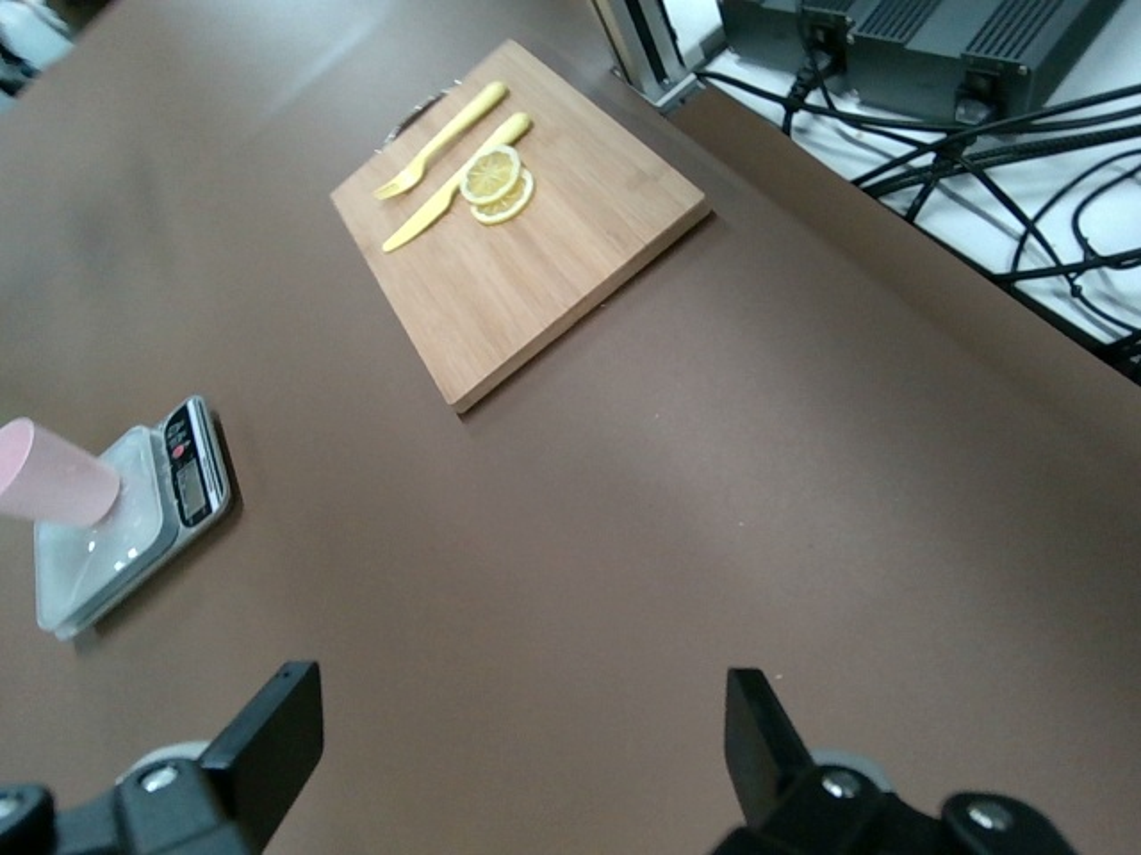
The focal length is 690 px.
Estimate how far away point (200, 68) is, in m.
1.035
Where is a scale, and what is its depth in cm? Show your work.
Pixel: (175, 490)
Opposite edges: (35, 589), (217, 439)
Size in the image = sqrt((217 - 35)^2 + (589 - 439)^2) = 236 px
Actual size: about 20.2 cm
Depth = focal length * actual size / size in the image = 690 * 20.2 / 236 = 59.1 cm
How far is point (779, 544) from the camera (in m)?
0.382
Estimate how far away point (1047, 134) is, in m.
0.420
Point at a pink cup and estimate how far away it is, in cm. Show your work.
Pixel: (54, 481)
Opposite edges: (51, 520), (62, 439)
Size in the image = sqrt((62 - 51)^2 + (520 - 439)^2) = 82 px
Actual size: about 6.7 cm
Depth = focal length * actual size / size in the image = 690 * 6.7 / 82 = 56.4 cm
